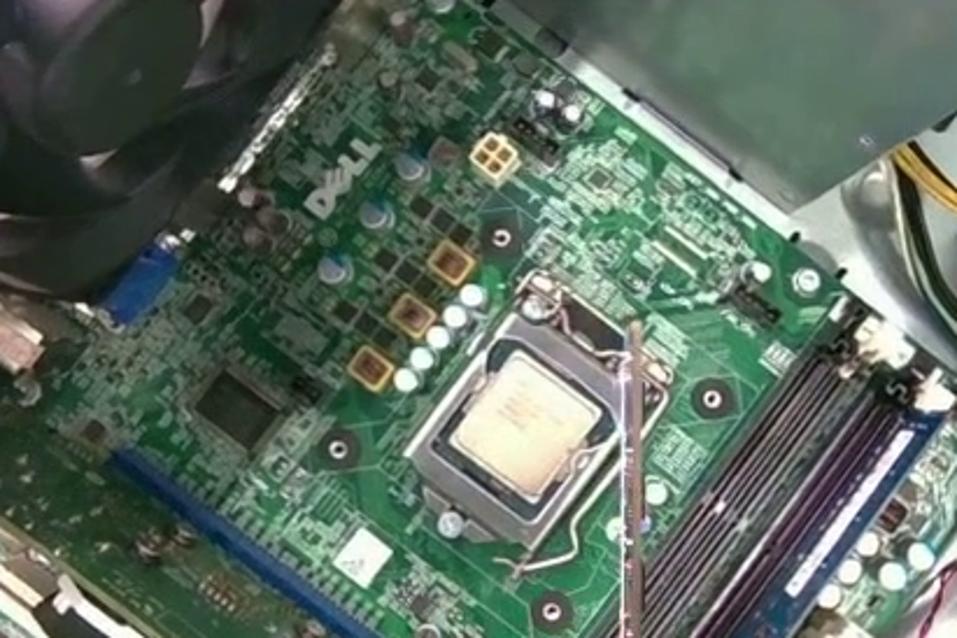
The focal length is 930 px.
If the robot picked up the black fan @ (91, 82), would it need to carry it left or right to reach the square metal CPU socket @ (520, 436)? Right
Looking at the gripper camera image, is the square metal CPU socket @ (520, 436) narrower than 0.02 m? No
To be placed on the square metal CPU socket @ (520, 436), does the black fan @ (91, 82) have to go down or up in the frame? Down
Is the square metal CPU socket @ (520, 436) a place that the black fan @ (91, 82) reaches by moving closer to the camera or farther from the camera? Farther
